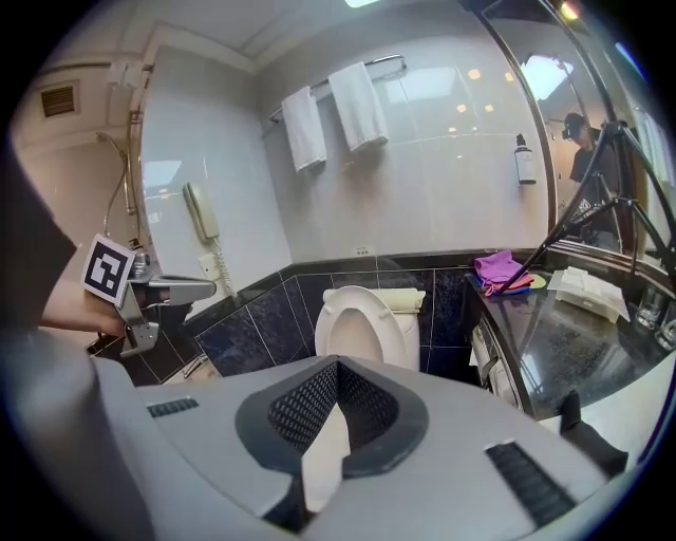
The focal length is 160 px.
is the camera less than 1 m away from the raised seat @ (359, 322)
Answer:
yes
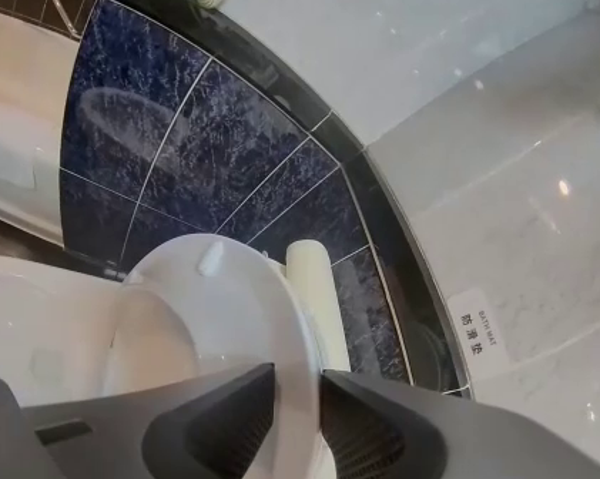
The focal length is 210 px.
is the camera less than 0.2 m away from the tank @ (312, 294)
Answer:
no
